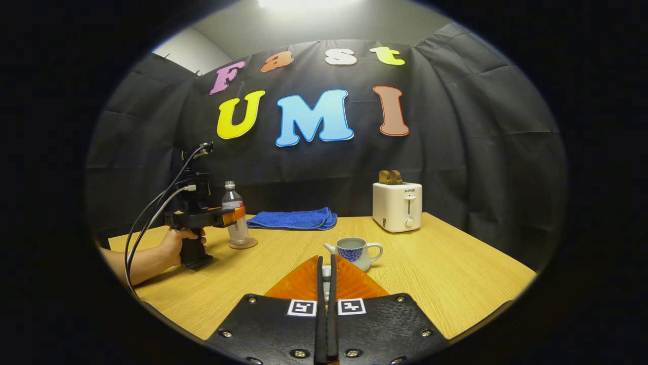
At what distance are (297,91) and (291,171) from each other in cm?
47.3

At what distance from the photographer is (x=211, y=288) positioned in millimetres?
177

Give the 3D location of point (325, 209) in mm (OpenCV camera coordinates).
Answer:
(2, 109, 667)

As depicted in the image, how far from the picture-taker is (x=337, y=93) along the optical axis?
0.660 m

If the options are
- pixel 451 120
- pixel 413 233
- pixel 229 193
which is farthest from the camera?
pixel 451 120

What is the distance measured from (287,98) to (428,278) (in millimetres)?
918

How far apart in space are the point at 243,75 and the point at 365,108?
84.7 centimetres

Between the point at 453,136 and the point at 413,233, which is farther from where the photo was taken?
the point at 453,136

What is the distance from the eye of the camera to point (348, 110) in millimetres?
658

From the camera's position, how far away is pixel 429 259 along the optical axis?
25.7cm

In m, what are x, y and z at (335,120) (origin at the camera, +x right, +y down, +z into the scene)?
(0.049, -0.330, 0.662)

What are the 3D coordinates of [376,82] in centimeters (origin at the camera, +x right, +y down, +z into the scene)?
(26.9, -60.9, 63.9)

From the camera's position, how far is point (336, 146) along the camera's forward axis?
670 millimetres

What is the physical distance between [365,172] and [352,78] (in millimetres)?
566

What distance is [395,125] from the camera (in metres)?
0.645

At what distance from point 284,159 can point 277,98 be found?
15.13 inches

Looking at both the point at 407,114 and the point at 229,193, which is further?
the point at 407,114

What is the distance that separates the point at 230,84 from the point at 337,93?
737 mm

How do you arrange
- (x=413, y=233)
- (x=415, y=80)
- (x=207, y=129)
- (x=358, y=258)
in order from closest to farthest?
1. (x=358, y=258)
2. (x=413, y=233)
3. (x=415, y=80)
4. (x=207, y=129)

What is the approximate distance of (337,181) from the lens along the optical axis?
682 millimetres

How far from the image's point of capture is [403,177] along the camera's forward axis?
25.72 inches

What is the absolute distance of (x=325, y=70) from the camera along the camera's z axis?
0.668 meters
